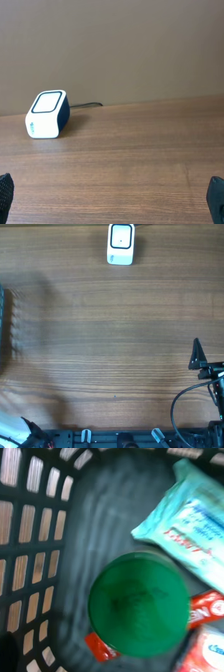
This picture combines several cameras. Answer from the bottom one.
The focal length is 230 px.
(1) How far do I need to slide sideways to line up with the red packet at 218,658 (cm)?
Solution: right 7.7 cm
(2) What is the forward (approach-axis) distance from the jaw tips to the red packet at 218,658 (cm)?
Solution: ~7.6 cm
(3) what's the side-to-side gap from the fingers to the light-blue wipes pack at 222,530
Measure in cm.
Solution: right 7.1 cm
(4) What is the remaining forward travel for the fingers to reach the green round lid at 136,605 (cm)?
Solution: ~4.5 cm
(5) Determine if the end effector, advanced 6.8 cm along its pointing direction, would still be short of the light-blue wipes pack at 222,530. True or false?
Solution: true
